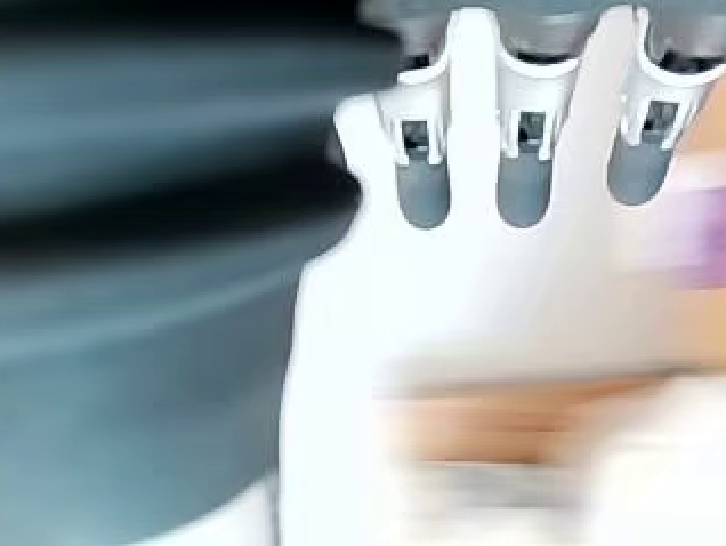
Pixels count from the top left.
[INFO] distance camera to the spot at pixel (158, 195): 0.07 m
[INFO] the spot at pixel (158, 195) → the spot at pixel (268, 311) length: 0.02 m
[INFO] the spot at pixel (174, 375)–the spot at pixel (247, 368) distance: 0.01 m
[INFO] further back: the spot at pixel (676, 42) or the spot at pixel (174, 375): The spot at pixel (676, 42)
